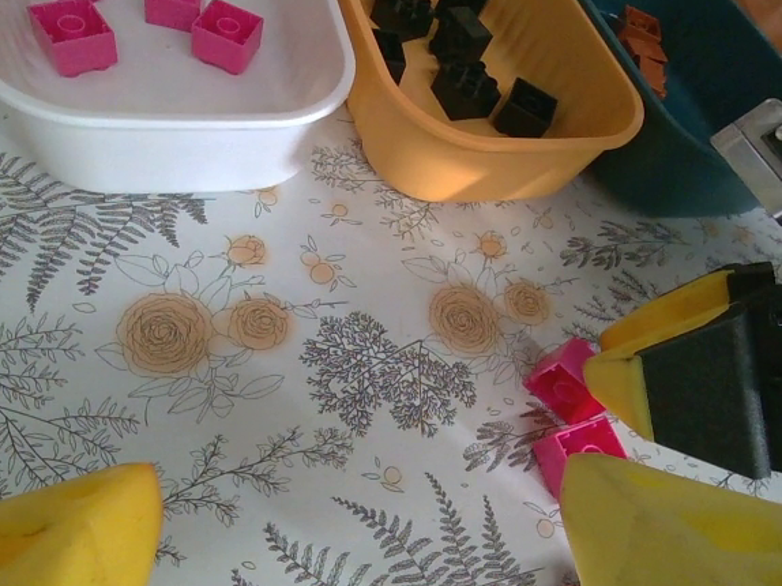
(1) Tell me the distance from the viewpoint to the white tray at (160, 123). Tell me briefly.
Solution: Approximately 20.7 cm.
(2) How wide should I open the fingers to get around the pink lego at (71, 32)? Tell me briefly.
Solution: Best guess: 3.5 cm.
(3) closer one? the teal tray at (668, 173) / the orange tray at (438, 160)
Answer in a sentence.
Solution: I'd say the orange tray.
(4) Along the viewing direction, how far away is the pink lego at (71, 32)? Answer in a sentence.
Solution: The depth is 27.1 cm.
